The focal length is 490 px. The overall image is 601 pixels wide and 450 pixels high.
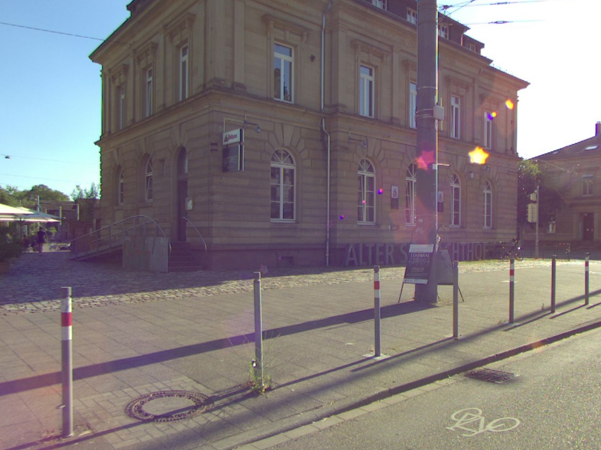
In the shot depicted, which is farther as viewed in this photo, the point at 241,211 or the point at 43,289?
the point at 241,211

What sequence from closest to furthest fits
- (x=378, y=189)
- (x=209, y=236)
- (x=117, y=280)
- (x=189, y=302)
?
(x=189, y=302)
(x=117, y=280)
(x=209, y=236)
(x=378, y=189)

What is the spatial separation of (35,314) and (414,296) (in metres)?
7.63

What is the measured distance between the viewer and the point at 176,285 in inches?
475

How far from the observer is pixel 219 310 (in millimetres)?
8898

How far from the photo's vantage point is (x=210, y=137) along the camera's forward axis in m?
16.4

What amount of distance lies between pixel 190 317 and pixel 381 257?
13.6 meters

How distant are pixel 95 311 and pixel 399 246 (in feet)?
48.4

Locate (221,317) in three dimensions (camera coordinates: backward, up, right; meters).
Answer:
(-8.17, -1.51, -1.34)

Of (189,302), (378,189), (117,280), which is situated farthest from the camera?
(378,189)

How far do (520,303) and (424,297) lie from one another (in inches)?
84.7

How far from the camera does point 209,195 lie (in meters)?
16.4

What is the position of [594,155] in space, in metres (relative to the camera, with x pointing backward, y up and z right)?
(-51.23, 6.94, 30.68)

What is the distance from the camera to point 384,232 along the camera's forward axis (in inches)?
823

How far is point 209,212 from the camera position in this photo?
16.4m

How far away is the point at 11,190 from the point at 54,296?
1807 inches

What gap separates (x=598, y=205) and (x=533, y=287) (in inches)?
1778

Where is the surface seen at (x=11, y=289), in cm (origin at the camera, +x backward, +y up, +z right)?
(-1161, -149, -698)

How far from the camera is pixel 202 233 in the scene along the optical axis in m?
16.8

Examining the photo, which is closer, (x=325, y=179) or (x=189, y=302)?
(x=189, y=302)

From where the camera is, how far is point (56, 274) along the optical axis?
15773 millimetres

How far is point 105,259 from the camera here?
23.2m

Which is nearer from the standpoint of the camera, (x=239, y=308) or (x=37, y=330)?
(x=37, y=330)
